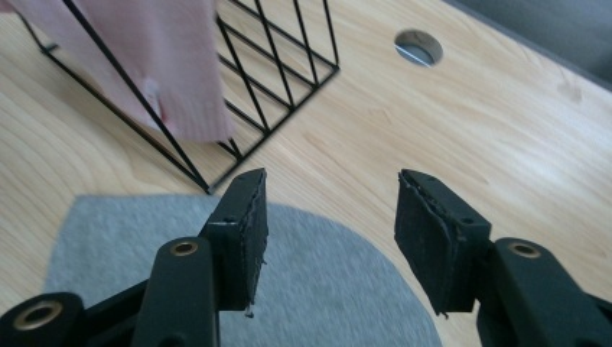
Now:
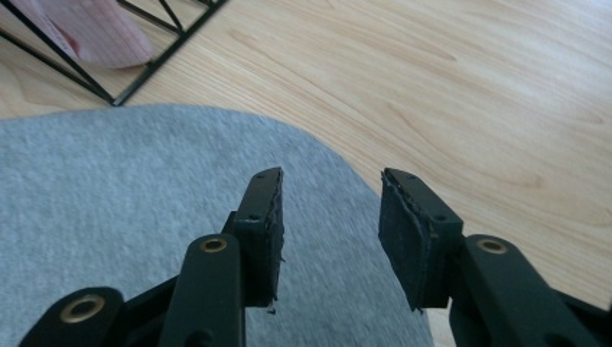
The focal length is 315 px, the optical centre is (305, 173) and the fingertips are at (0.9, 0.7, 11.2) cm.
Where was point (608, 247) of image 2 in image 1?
out of view
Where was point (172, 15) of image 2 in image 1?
[261, 115]
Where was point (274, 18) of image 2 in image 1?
[342, 126]
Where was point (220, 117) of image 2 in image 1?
[298, 218]
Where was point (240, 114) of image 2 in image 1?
[314, 217]
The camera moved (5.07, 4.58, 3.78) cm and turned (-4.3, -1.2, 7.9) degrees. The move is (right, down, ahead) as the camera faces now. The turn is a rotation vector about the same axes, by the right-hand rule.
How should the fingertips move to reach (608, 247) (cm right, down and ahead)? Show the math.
Match in image 1: out of view, so can't triangulate
Depth ≈ 16.8 cm
Right of the camera = (x − centre x) × depth ÷ focal length = (608 − 305) × 16.8 ÷ 315 = 16.2 cm
Down from the camera = (y − centre y) × depth ÷ focal length = (247 − 173) × 16.8 ÷ 315 = 3.9 cm
Offset = (right, down, depth) − fingertips = (16.2, 3.9, 16.8) − (0.9, 0.7, 11.2) = (15.3, 3.2, 5.6) cm
Between the fingers? no
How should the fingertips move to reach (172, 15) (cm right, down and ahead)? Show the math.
Match in image 1: (261, 115)
Lens distortion: small
Corrected for the turn = (261, 115) rotated by (4.3, 1.2, -7.9) degrees = (258, 97)
Shift in x = 258 − 172 = 86 px
Pixels from centre = 258 − 305 = -47 px
Depth = (focal length × move right − pixels from centre × move ahead) ÷ shift = (315 × 5.07 − (-47) × 3.78) ÷ 86 = (1597.05 − (-177.66)) ÷ 86 = 1774.71 ÷ 86 = 20.6 cm
Right of the camera = (x − centre x) × depth ÷ focal length = (172 − 305) × 20.6 ÷ 315 = -8.7 cm
Down from the camera = (y − centre y) × depth ÷ focal length = (15 − 173) × 20.6 ÷ 315 = -10.3 cm
Offset = (right, down, depth) − fingertips = (-8.7, -10.3, 20.6) − (0.9, 0.7, 11.2) = (-9.6, -11.0, 9.4) cm
Between the fingers? no
